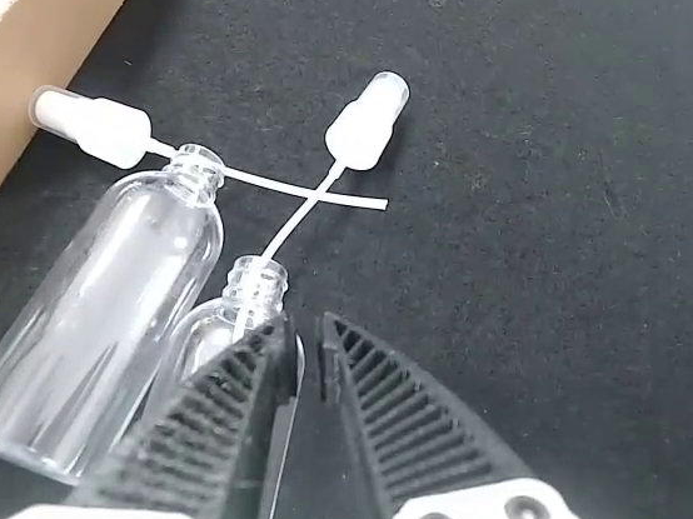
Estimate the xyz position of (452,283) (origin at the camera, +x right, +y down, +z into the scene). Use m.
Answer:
(0.040, 0.009, 0.212)

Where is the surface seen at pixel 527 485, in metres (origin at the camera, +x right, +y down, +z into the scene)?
(0.026, 0.033, 0.082)

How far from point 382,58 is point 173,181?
12.8cm

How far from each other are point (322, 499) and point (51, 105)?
0.18 metres

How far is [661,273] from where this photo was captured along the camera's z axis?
222mm

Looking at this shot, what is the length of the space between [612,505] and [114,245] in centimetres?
17.5

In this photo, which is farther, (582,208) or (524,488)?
(582,208)

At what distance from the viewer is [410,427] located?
98 mm

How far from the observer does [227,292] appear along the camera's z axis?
0.583 ft

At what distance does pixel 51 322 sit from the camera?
0.16 metres

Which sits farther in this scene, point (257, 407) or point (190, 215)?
point (190, 215)

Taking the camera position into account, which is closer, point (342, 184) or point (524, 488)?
point (524, 488)

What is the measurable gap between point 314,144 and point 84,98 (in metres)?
0.09

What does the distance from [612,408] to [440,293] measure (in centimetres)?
6.9

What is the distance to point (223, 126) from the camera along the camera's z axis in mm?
238

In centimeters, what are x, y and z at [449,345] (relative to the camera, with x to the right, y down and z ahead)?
(3.6, 3.1, 20.0)

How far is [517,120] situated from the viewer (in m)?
0.25

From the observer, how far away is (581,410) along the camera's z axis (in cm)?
19.3

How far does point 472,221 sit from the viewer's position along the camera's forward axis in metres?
0.23

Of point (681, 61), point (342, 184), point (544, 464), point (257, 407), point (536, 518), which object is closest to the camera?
point (536, 518)

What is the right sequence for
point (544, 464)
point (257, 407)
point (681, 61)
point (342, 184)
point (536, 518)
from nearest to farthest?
1. point (536, 518)
2. point (257, 407)
3. point (544, 464)
4. point (342, 184)
5. point (681, 61)

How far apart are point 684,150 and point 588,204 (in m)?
0.06

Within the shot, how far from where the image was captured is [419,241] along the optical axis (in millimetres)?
219
